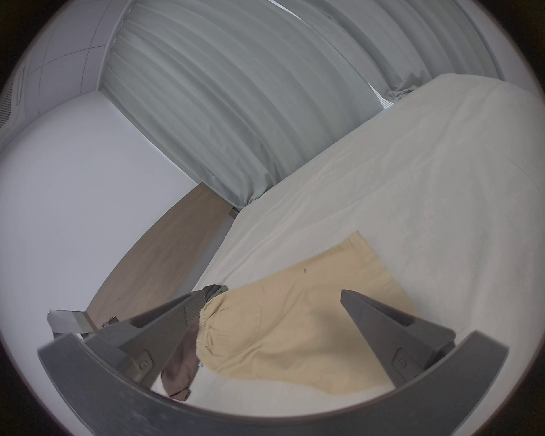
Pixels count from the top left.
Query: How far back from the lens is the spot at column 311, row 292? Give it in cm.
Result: Estimated at 26.2 centimetres.
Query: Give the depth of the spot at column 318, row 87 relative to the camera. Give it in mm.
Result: Somewhere near 661 millimetres.
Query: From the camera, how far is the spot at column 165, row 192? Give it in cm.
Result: Approximately 107.9 centimetres.
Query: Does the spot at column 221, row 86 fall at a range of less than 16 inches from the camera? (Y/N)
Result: N.
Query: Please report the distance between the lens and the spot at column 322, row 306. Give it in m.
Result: The depth is 0.220 metres.
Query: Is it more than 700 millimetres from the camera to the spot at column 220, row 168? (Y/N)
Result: Y.
